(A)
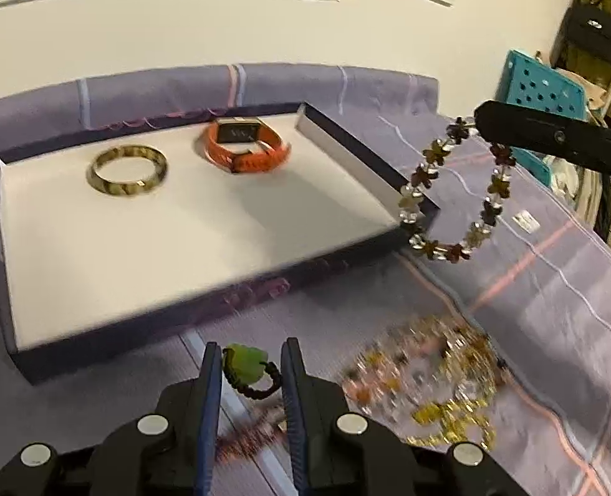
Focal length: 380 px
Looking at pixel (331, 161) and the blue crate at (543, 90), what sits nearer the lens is pixel (331, 161).
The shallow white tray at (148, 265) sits 21.8 cm from the camera.
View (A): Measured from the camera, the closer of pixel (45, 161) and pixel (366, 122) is pixel (45, 161).
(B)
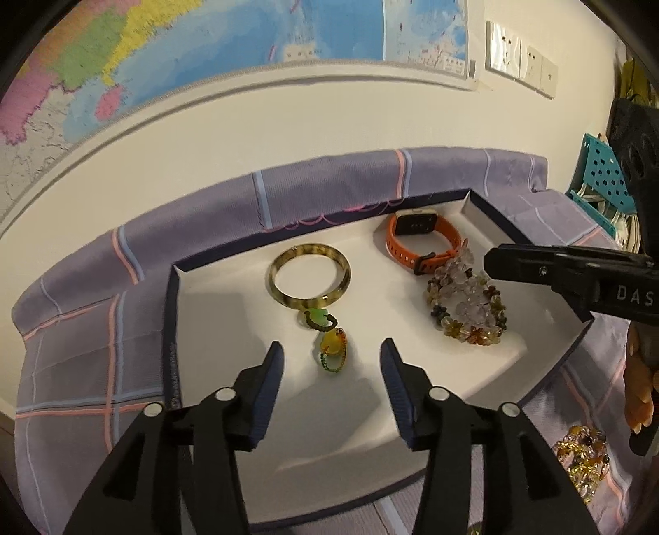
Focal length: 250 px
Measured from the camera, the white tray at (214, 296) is 18.7 cm away.
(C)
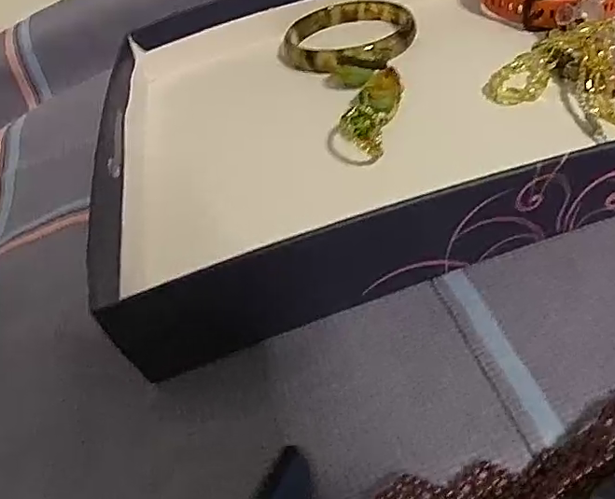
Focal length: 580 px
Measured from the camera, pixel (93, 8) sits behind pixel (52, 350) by 14.9 cm.
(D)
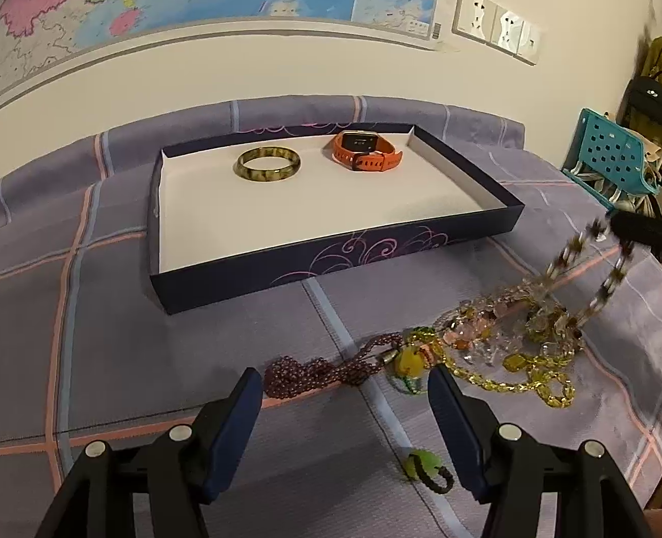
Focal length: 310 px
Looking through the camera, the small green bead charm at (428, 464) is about 11.5 cm away.
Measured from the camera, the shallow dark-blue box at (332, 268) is 19.7 cm away.
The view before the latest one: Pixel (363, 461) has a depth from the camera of 12.4 cm.
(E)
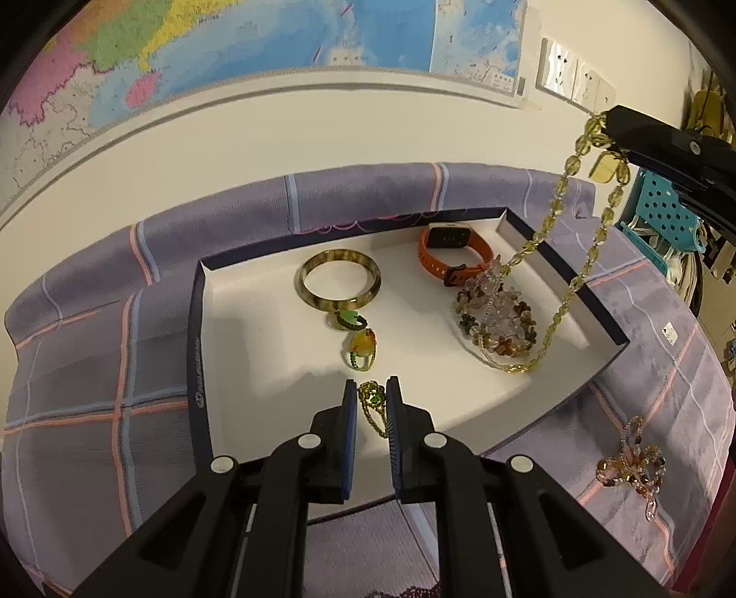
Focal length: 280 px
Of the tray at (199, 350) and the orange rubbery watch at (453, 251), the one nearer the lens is the tray.
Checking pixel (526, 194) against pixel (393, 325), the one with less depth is pixel (393, 325).
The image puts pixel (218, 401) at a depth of 14.8 cm.
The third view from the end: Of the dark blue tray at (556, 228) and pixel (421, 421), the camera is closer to pixel (421, 421).
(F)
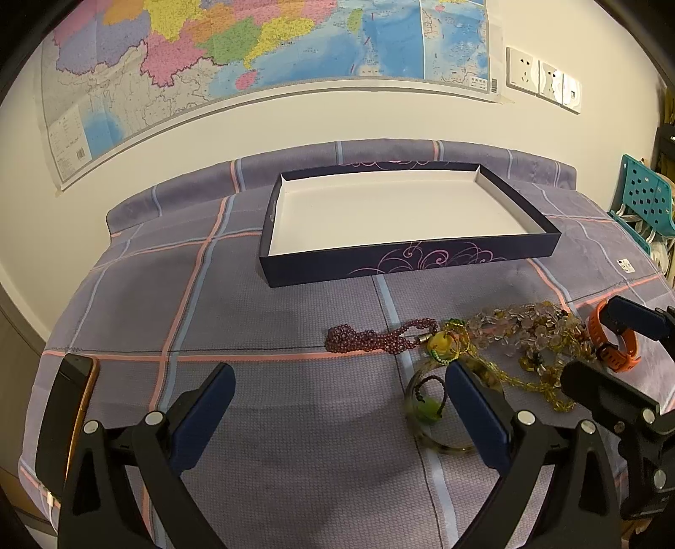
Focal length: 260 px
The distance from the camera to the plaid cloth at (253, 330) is 18.0 cm.
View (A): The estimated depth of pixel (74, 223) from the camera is 22.4 cm.
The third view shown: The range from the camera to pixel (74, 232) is 21.0 cm.
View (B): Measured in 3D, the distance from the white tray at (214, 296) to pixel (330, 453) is 14.3 cm.
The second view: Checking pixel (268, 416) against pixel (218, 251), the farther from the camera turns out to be pixel (218, 251).
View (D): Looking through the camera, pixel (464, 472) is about 6.8 cm away.
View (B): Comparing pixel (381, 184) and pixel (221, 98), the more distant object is pixel (381, 184).
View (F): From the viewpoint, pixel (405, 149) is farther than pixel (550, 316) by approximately 22.2 cm.
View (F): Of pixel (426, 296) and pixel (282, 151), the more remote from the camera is pixel (282, 151).
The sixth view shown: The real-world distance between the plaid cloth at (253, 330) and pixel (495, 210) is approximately 31.2 cm.
